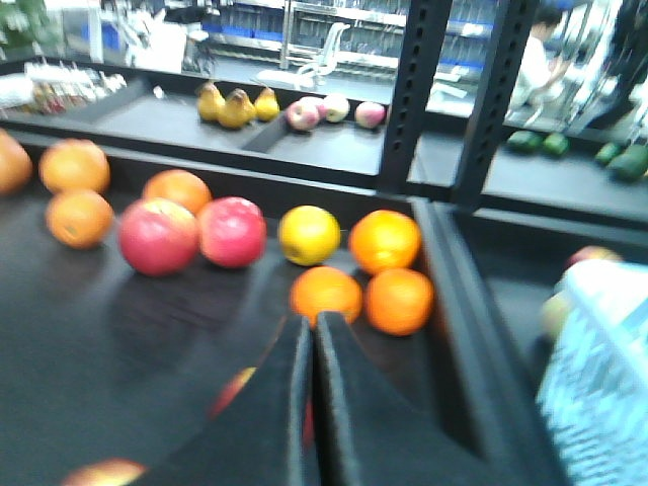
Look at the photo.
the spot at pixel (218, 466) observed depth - 6.2 cm.
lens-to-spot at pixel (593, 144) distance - 155.6 cm.
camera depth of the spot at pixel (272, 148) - 124.3 cm.
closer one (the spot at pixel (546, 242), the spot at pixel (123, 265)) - The spot at pixel (123, 265).
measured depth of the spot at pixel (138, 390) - 45.8 cm.
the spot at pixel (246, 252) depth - 64.4 cm.
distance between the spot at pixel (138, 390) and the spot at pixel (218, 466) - 44.0 cm.
